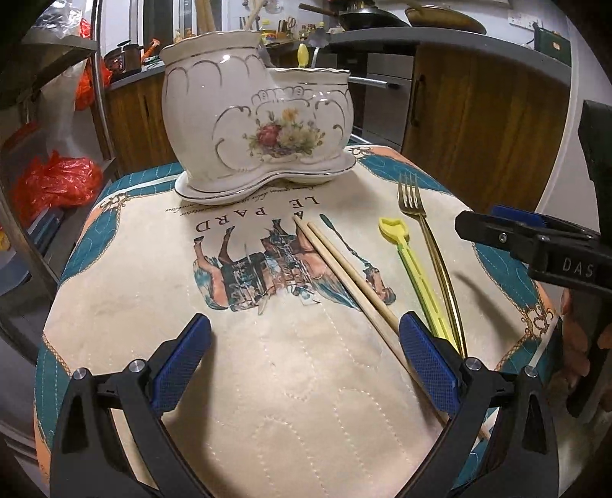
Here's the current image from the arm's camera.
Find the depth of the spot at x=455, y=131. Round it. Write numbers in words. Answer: forty-two centimetres
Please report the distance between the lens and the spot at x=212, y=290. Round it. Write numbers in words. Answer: fourteen centimetres
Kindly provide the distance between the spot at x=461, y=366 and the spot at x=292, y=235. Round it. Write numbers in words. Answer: fourteen centimetres
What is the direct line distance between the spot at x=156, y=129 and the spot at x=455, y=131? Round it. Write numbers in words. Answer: one hundred forty-nine centimetres
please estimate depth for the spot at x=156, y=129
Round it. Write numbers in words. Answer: one hundred nine centimetres
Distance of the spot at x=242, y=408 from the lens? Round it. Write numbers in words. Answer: nine centimetres
